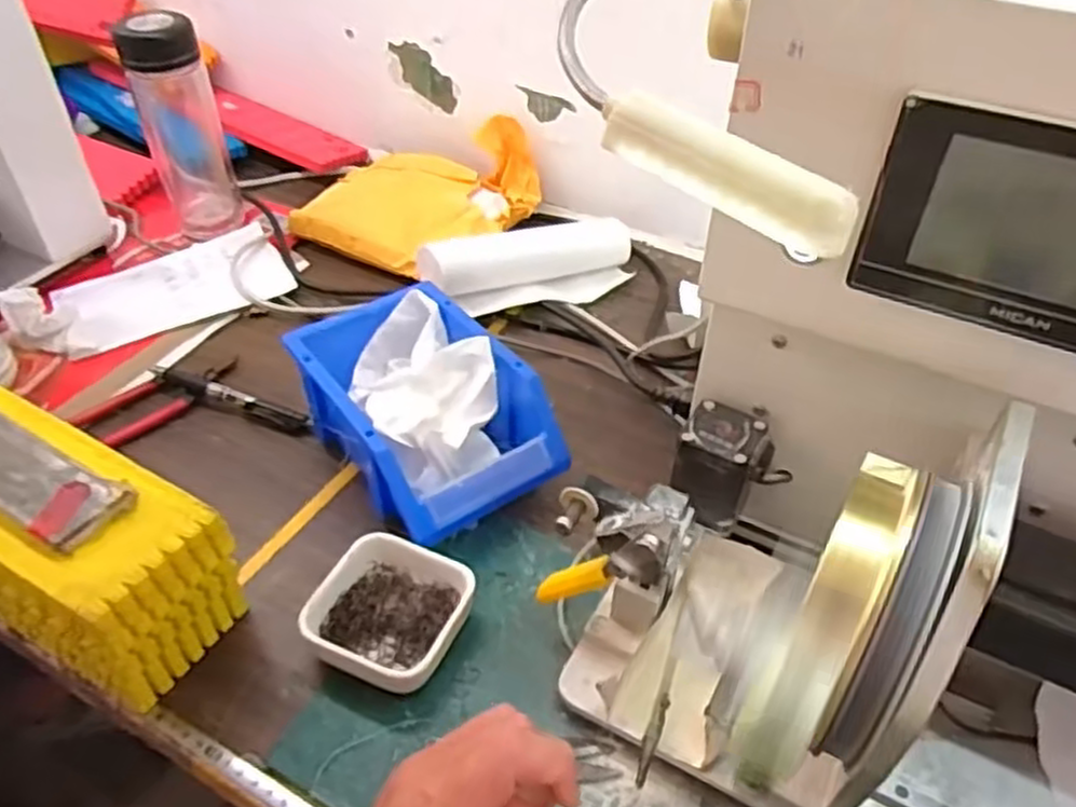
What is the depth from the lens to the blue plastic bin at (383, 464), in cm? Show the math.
Edge pixels: (365, 303), (492, 513)
Actual span across the view ≈ 17.0 cm
Span in the image = sqrt((492 - 365)^2 + (513 - 303)^2) = 245 px
Focal length ≈ 810 px
Distance = focal length * actual span / span in the image = 810 * 17.0 / 245 = 56.2 cm
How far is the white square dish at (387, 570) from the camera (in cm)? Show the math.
Edge pixels: (321, 582), (451, 647)
Actual span across the view ≈ 8.5 cm
Span in the image = sqrt((451 - 321)^2 + (647 - 582)^2) = 145 px
Distance = focal length * actual span / span in the image = 810 * 8.5 / 145 = 47.5 cm
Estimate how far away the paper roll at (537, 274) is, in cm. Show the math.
Edge pixels: (419, 280), (631, 245)
Actual span across the view ≈ 18.9 cm
Span in the image = sqrt((631 - 419)^2 + (280 - 245)^2) = 215 px
Distance = focal length * actual span / span in the image = 810 * 18.9 / 215 = 71.2 cm
